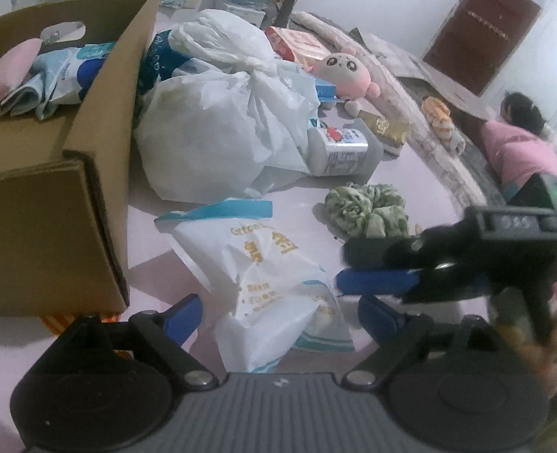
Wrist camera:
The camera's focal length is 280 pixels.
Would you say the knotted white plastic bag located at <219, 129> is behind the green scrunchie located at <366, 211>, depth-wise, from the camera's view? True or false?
false
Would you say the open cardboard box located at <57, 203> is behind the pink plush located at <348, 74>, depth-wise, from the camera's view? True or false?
false
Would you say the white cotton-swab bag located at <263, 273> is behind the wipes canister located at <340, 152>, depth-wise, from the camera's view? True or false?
false
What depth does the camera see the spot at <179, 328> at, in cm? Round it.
11
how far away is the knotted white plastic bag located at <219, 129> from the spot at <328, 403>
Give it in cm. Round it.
17
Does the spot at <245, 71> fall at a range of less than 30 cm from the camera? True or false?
true
